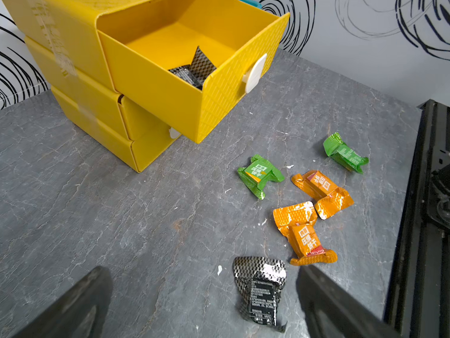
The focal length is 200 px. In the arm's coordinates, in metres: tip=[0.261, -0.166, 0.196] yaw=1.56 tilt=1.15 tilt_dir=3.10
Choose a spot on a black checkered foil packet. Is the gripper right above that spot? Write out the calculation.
Black checkered foil packet: at (260, 274)
Where the gripper would land: (191, 311)
Error right in the image ≈ 0.088 m
Error up in the image ≈ 0.036 m
Image right, in the arm's axes = (cos(yaw), sin(yaw)) = (cos(1.56), sin(1.56)) = (0.011, 1.000)
Image up, in the arm's axes = (-sin(yaw), cos(yaw)) = (-1.000, 0.011)
Move = error right × image right + error up × image up = 0.088 × (0.011, 1.000) + 0.036 × (-1.000, 0.011) = (-0.035, 0.088) m
Goal = tip + move = (0.261, -0.166) + (-0.035, 0.088) = (0.226, -0.078) m
Length of the move = √((-0.035)² + 0.088²) = 0.095 m
Lined up (within 0.02 m)? 0.095 ≥ 0.02, so no
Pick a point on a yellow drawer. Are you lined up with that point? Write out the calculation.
Yellow drawer: at (140, 152)
Where the gripper would land: (191, 311)
Error right in the image ≈ -0.088 m
Error up in the image ≈ 0.184 m
Image right, in the arm's axes = (cos(yaw), sin(yaw)) = (cos(1.56), sin(1.56)) = (0.011, 1.000)
Image up, in the arm's axes = (-sin(yaw), cos(yaw)) = (-1.000, 0.011)
Move = error right × image right + error up × image up = -0.088 × (0.011, 1.000) + 0.184 × (-1.000, 0.011) = (-0.185, -0.086) m
Goal = tip + move = (0.261, -0.166) + (-0.185, -0.086) = (0.076, -0.252) m
Length of the move = √((-0.185)² + (-0.086)²) = 0.204 m
Lined up (within 0.02 m)? 0.204 ≥ 0.02, so no
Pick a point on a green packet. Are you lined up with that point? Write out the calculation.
Green packet: at (338, 151)
Where the gripper would land: (191, 311)
Error right in the image ≈ 0.277 m
Error up in the image ≈ 0.240 m
Image right, in the arm's axes = (cos(yaw), sin(yaw)) = (cos(1.56), sin(1.56)) = (0.011, 1.000)
Image up, in the arm's axes = (-sin(yaw), cos(yaw)) = (-1.000, 0.011)
Move = error right × image right + error up × image up = 0.277 × (0.011, 1.000) + 0.240 × (-1.000, 0.011) = (-0.237, 0.280) m
Goal = tip + move = (0.261, -0.166) + (-0.237, 0.280) = (0.024, 0.114) m
Length of the move = √((-0.237)² + 0.280²) = 0.367 m
Lined up (within 0.02 m)? 0.367 ≥ 0.02, so no
